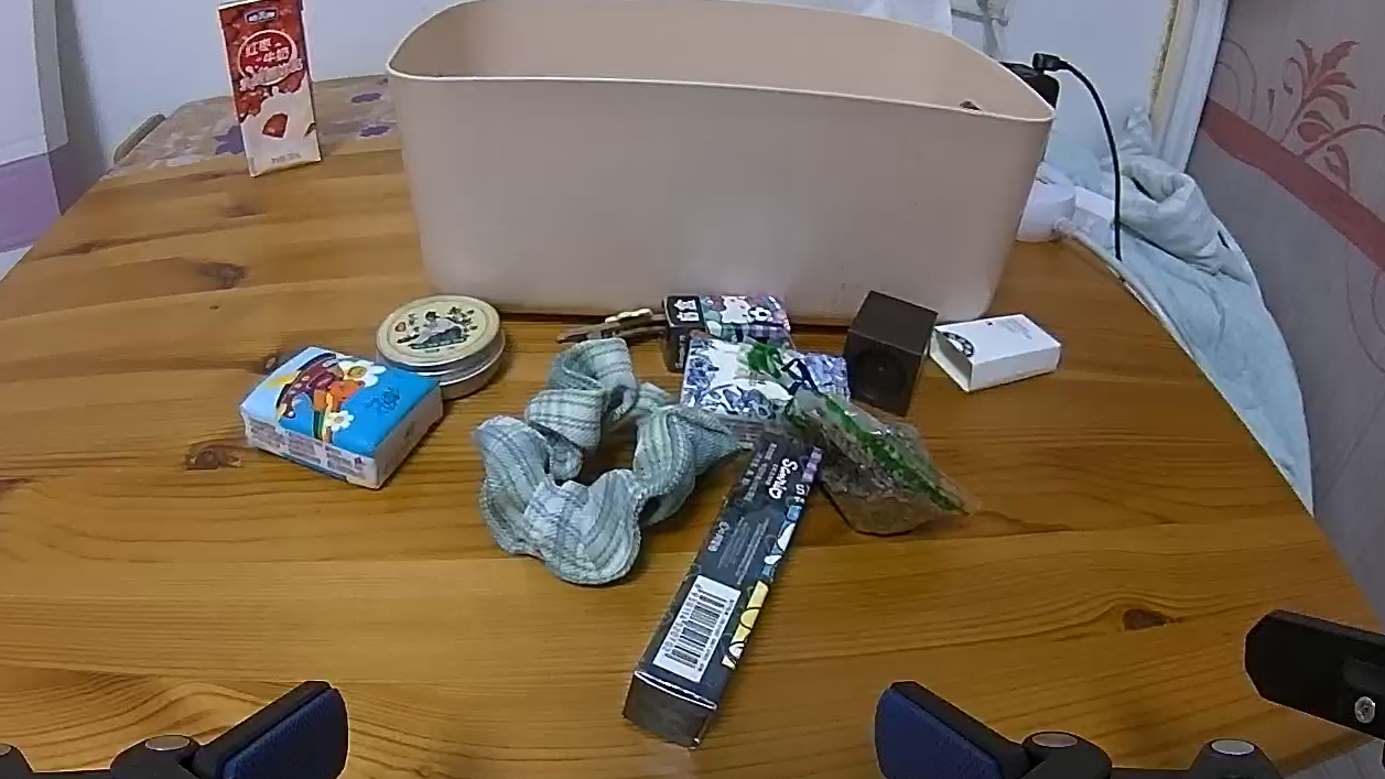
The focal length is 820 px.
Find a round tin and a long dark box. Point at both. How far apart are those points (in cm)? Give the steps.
Round tin: at (440, 336), depth ≈ 32.8 cm
Long dark box: at (691, 659), depth ≈ 21.3 cm
Difference across the image ≈ 14.2 cm
Depth difference = 32.8 - 21.3 = 11.5 cm
Total distance = sqrt(difference across the image^2 + depth difference^2) = sqrt(14.2^2 + 11.5^2) = 18.3 cm
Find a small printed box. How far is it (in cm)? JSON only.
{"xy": [342, 415], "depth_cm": 28.8}
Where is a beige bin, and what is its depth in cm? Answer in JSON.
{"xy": [599, 152], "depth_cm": 29.9}
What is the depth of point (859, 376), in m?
0.327
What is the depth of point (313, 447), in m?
0.288
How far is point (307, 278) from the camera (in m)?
0.407
